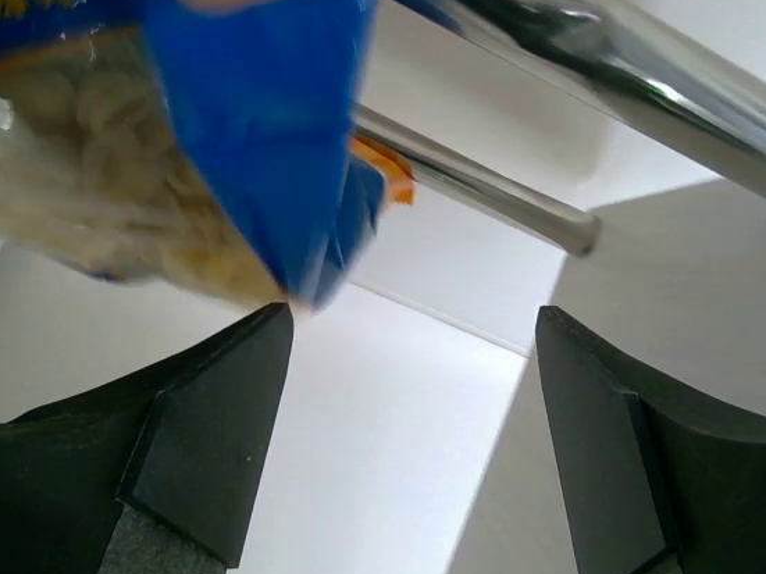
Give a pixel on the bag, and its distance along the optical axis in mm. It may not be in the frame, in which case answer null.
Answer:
(242, 97), 108 millimetres
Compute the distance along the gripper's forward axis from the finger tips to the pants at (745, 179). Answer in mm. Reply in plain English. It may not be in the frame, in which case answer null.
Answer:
null
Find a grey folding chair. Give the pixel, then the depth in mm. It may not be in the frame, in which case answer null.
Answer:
null
